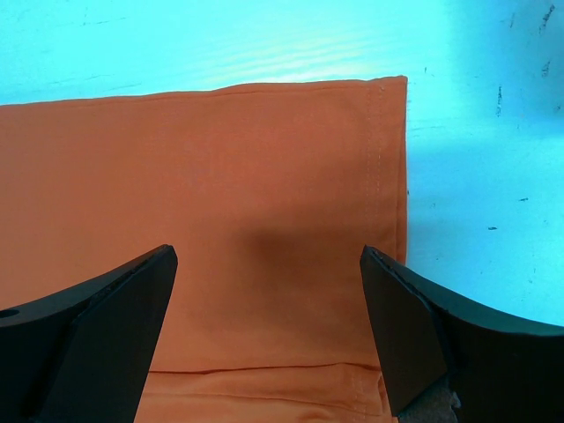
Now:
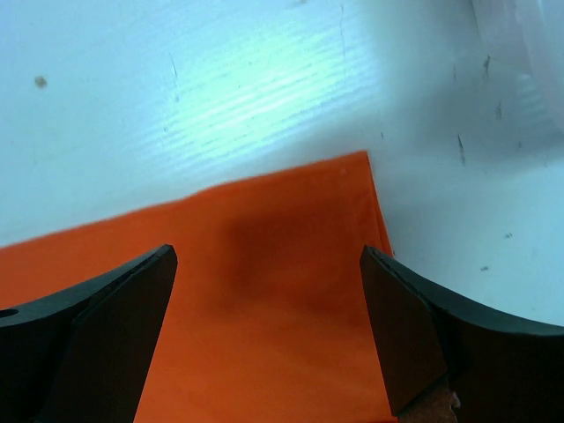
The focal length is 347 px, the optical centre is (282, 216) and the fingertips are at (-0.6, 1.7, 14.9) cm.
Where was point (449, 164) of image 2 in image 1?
[485, 113]
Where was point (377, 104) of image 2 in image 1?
[429, 38]
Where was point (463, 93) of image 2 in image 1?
[515, 43]
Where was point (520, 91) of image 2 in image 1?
out of view
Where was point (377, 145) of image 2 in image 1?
[418, 78]
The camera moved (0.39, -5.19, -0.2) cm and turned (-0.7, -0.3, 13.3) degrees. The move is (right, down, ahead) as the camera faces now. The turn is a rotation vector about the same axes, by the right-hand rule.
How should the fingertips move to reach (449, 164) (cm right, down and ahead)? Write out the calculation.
Same point in image 1: (485, 113)
Lens distortion: small
Without the rotation = (485, 113) rotated by (0.7, 0.3, -13.3) degrees = (458, 64)
Parallax in y = 64 - 164 = -100 px
Pixels from centre = 64 - 216 = -152 px
Depth = (focal length · move down - pixels from centre · move ahead) / parallax = (347 · (-5.19) - (-152) · (-0.2)) / (-100) = (-1800.93 - 30.4) / (-100) = -1831.33 / (-100) = 18.3 cm
Right of the camera = (x - centre x) · depth / focal length = (449 - 282) · 18.3 / 347 = 8.8 cm
Down from the camera = (y - centre y) · depth / focal length = (164 - 216) · 18.3 / 347 = -2.7 cm
From the fingertips = (right, down, depth) - fingertips = (8.8, -2.7, 18.3) - (-0.6, 1.7, 14.9) = (9.4, -4.4, 3.4) cm
Would the fingertips close on that exact spot? no
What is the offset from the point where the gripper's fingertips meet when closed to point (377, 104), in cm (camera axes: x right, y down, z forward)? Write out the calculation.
Same point in image 1: (429, 38)
Lens distortion: small
Without the rotation = (429, 38) rotated by (0.7, 0.3, -13.3) degrees = (386, 3)
Parallax in y = 3 - 104 = -101 px
Pixels from centre = 3 - 216 = -213 px
Depth = (focal length · move down - pixels from centre · move ahead) / parallax = (347 · (-5.19) - (-213) · (-0.2)) / (-101) = (-1800.93 - 42.6) / (-101) = -1843.53 / (-101) = 18.3 cm
Right of the camera = (x - centre x) · depth / focal length = (377 - 282) · 18.3 / 347 = 5.0 cm
Down from the camera = (y - centre y) · depth / focal length = (104 - 216) · 18.3 / 347 = -5.9 cm
From the fingertips = (right, down, depth) - fingertips = (5.0, -5.9, 18.3) - (-0.6, 1.7, 14.9) = (5.6, -7.6, 3.4) cm
Would the fingertips close on that exact spot? no
